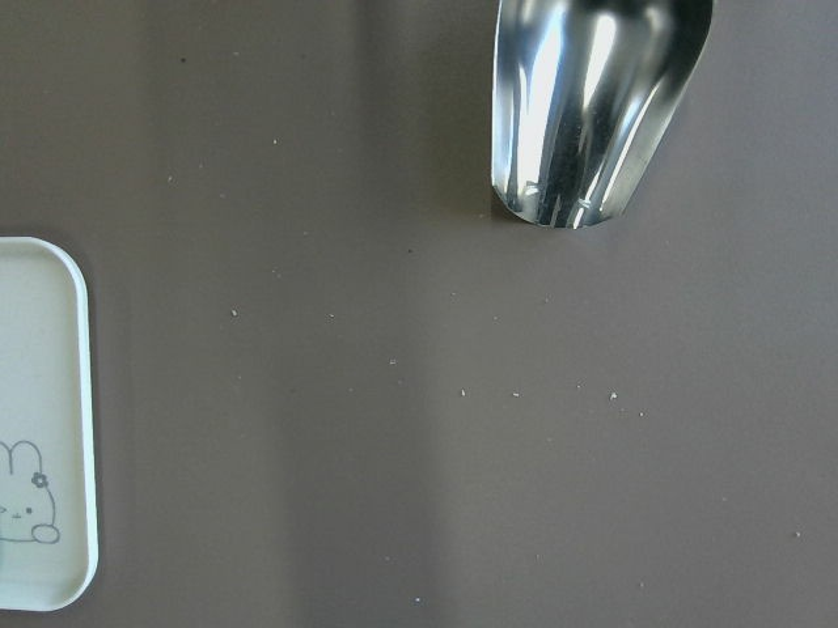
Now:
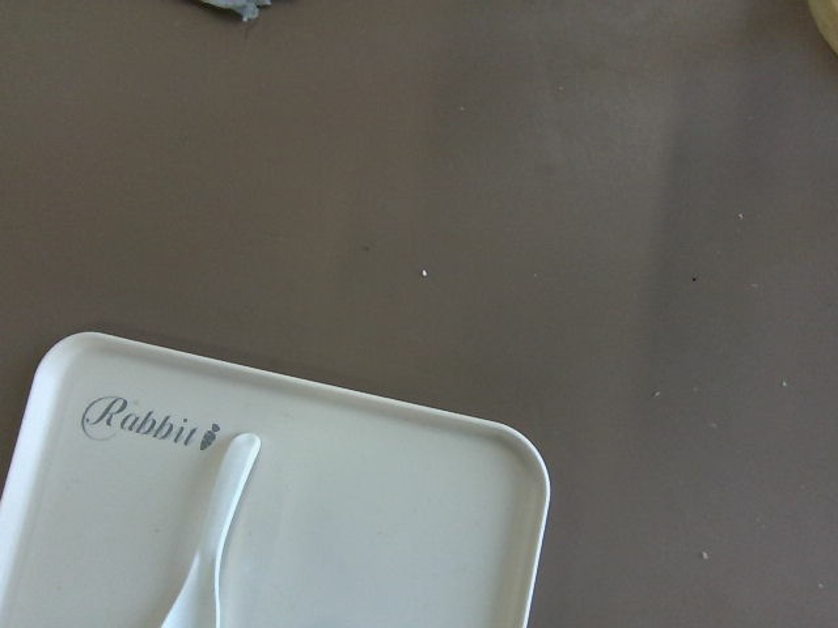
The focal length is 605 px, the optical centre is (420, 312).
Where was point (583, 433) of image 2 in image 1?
[116, 231]
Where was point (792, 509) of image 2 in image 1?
[300, 255]
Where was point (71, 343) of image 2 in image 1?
out of view
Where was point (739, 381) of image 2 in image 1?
[237, 149]
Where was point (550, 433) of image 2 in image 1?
[89, 238]
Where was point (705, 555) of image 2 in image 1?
[236, 313]
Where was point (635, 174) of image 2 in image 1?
out of view
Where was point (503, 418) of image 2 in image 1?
[47, 234]
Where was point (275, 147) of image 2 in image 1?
out of view
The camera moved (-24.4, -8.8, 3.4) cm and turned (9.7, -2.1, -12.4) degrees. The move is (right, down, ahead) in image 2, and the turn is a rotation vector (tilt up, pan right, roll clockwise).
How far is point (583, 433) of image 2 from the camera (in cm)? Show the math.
Same point in image 1: (116, 231)
Lens distortion: small
With the camera's turn undone = (116, 231) rotated by (-9.7, 2.1, 12.4) degrees = (161, 275)
Shift in x = 161 − 583 = -422 px
Pixels from centre = 161 − 420 = -259 px
Depth = (focal length × move right − pixels from centre × move ahead) / shift = (605 × (-24.4) − (-259) × 3.4) / (-422) = (-14762 − (-880.6)) / (-422) = -13881.4 / (-422) = 32.9 cm
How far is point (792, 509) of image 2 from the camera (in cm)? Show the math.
Same point in image 1: (300, 255)
Lens distortion: small
With the camera's turn undone = (300, 255) rotated by (-9.7, 2.1, 12.4) degrees = (327, 335)
Shift in x = 327 − 792 = -465 px
Pixels from centre = 327 − 420 = -93 px
Depth = (focal length × move right − pixels from centre × move ahead) / shift = (605 × (-24.4) − (-93) × 3.4) / (-465) = (-14762 − (-316.2)) / (-465) = -14445.8 / (-465) = 31.1 cm
